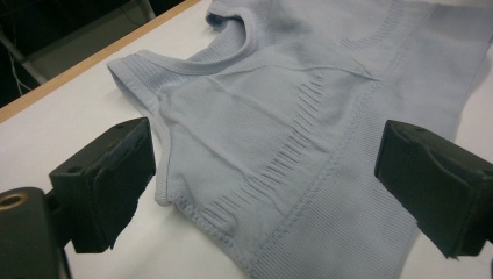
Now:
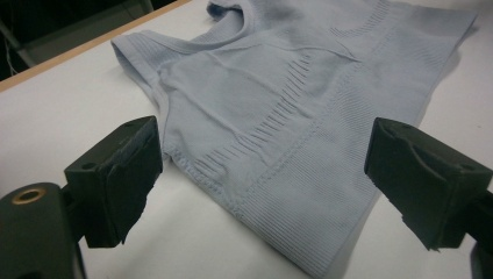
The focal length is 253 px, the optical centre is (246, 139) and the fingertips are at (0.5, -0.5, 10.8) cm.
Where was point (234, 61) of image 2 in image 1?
[238, 86]
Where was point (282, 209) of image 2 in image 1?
[301, 271]
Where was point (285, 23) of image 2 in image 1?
[291, 37]
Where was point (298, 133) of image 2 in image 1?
[314, 171]
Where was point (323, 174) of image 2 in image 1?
[346, 223]
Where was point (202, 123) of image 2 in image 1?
[208, 162]
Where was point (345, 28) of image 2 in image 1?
[358, 37]
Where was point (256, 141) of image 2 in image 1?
[268, 182]
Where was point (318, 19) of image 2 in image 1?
[327, 31]
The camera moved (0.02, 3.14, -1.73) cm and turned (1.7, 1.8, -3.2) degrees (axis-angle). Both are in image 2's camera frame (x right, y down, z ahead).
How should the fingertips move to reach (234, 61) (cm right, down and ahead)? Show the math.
In image 1: (238, 86)
Lens distortion: small
With the camera's turn undone = (238, 86) rotated by (-1.7, -1.8, 3.2) degrees = (233, 93)
Disparity in y = 93 - 61 = 32 px
Pixels from centre = 93 - 139 = -46 px
Depth = (focal length * move down - pixels from centre * move ahead) / disparity = (253 * 3.14 - (-46) * (-1.73)) / 32 = (794.42 - 79.58) / 32 = 714.84 / 32 = 22.3 cm
Right of the camera = (x - centre x) * depth / focal length = (234 - 246) * 22.3 / 253 = -1.1 cm
Down from the camera = (y - centre y) * depth / focal length = (61 - 139) * 22.3 / 253 = -6.9 cm
Offset = (right, down, depth) - fingertips = (-1.1, -6.9, 22.3) - (0.5, -0.5, 10.8) = (-1.6, -6.4, 11.5) cm
Between the fingers? no
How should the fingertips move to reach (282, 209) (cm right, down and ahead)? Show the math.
In image 1: (301, 271)
Lens distortion: small
With the camera's turn undone = (301, 271) rotated by (-1.7, -1.8, 3.2) degrees = (286, 283)
Disparity in y = 283 - 209 = 74 px
Pixels from centre = 283 - 139 = 144 px
Depth = (focal length * move down - pixels from centre * move ahead) / disparity = (253 * 3.14 - 144 * (-1.73)) / 74 = (794.42 - (-249.12)) / 74 = 1043.54 / 74 = 14.1 cm
Right of the camera = (x - centre x) * depth / focal length = (282 - 246) * 14.1 / 253 = 2.0 cm
Down from the camera = (y - centre y) * depth / focal length = (209 - 139) * 14.1 / 253 = 3.9 cm
Offset = (right, down, depth) - fingertips = (2.0, 3.9, 14.1) - (0.5, -0.5, 10.8) = (1.5, 4.4, 3.3) cm
Between the fingers? no
